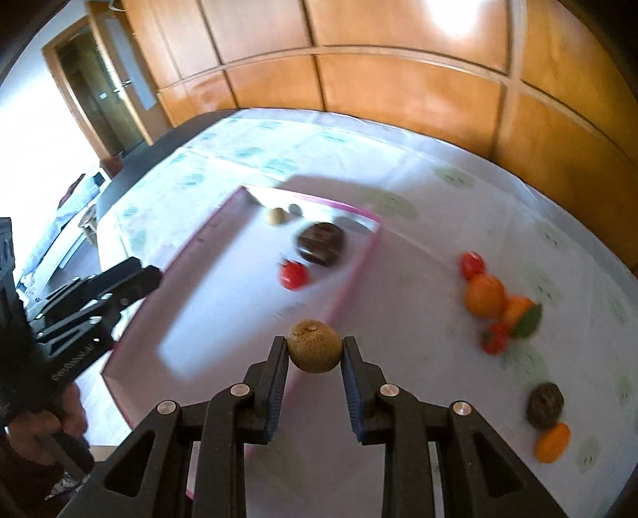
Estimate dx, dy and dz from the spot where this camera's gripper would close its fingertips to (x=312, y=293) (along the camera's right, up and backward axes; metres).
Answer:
(-0.002, 0.023, -0.094)

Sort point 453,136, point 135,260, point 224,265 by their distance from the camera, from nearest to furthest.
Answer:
point 135,260 < point 224,265 < point 453,136

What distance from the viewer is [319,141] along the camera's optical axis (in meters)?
0.37

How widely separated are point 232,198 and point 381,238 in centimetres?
18.6

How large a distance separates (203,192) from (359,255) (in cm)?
28.8

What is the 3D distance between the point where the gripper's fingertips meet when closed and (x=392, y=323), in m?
0.10

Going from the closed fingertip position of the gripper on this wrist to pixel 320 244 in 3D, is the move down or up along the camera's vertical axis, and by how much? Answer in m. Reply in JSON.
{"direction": "up", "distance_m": 0.067}

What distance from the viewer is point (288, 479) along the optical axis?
0.14 m

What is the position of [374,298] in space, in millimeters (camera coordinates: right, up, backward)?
(54, -18, -214)

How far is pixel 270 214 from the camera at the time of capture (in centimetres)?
27.4

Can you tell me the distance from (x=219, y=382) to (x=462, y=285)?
243 mm

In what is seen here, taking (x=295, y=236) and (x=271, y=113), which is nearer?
(x=295, y=236)

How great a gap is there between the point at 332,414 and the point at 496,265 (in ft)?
0.72

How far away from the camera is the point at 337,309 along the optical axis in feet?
0.61

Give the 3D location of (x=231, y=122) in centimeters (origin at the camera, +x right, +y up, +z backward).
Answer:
(-22.5, 42.3, -53.9)

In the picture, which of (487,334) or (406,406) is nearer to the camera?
(406,406)

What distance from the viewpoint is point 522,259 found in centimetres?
20.5

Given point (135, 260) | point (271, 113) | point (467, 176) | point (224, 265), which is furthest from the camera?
point (271, 113)

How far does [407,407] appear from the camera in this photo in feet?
0.22

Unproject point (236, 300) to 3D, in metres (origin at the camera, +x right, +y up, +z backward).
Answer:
(-0.077, -0.022, -0.234)

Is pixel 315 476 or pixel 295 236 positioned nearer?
pixel 315 476

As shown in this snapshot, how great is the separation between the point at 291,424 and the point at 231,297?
0.13 metres

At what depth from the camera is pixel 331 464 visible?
0.15m

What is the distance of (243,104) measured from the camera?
61.5 centimetres

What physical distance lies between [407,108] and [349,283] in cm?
37.7

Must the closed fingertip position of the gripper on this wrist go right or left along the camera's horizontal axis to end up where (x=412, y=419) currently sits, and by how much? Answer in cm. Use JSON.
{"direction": "right", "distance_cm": 2.9}

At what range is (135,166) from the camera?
577mm
